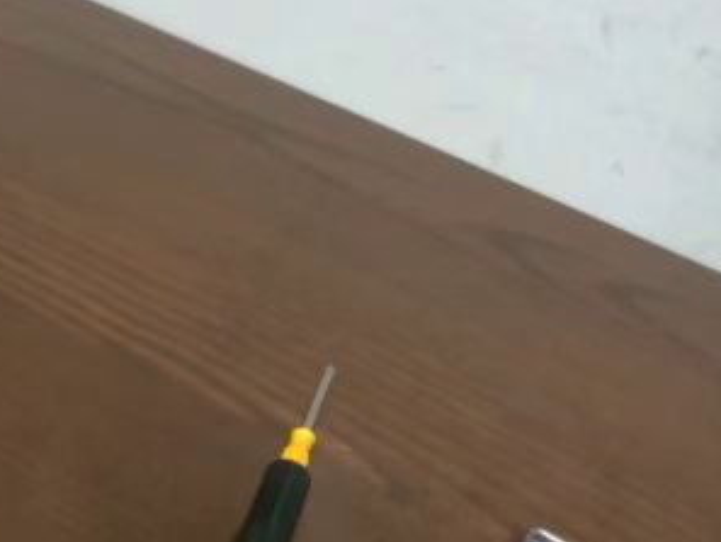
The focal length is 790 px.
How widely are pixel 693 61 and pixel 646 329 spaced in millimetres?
184

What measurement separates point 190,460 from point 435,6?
38.8 centimetres

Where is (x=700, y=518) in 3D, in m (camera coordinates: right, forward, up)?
(0.160, 0.368, -0.116)

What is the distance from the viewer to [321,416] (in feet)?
1.16

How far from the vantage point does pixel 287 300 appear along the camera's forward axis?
1.358 feet

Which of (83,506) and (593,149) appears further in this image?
(593,149)

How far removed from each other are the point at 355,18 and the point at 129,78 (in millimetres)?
172

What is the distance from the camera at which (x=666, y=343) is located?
485 millimetres

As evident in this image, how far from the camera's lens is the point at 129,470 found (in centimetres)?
29.8

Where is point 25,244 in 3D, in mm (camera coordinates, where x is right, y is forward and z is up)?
(-166, 390, 13)

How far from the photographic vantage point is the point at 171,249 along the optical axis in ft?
1.38

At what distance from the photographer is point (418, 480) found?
1.105ft

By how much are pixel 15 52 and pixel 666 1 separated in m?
0.45

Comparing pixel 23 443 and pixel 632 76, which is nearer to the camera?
pixel 23 443

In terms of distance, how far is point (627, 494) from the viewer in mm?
367

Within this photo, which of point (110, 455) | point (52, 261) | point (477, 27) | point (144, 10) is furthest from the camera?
point (144, 10)

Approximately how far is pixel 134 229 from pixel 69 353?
10.4 cm

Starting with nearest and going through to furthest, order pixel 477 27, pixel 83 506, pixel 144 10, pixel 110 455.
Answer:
1. pixel 83 506
2. pixel 110 455
3. pixel 477 27
4. pixel 144 10

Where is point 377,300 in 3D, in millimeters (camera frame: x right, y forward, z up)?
(9, 436, -16)

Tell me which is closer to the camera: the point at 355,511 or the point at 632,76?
the point at 355,511

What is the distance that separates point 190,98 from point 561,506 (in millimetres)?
388

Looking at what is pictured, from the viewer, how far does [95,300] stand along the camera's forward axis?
0.37 meters

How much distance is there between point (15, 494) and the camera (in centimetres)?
27.6
